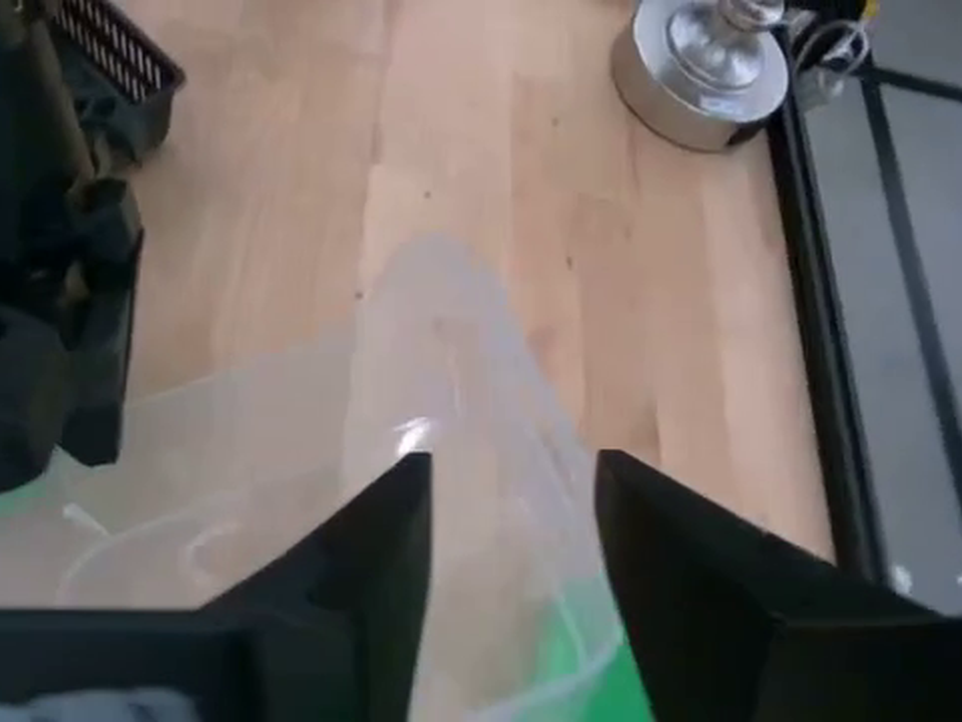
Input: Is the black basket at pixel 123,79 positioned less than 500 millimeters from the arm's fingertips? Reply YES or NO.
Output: YES
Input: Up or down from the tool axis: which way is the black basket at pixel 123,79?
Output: up
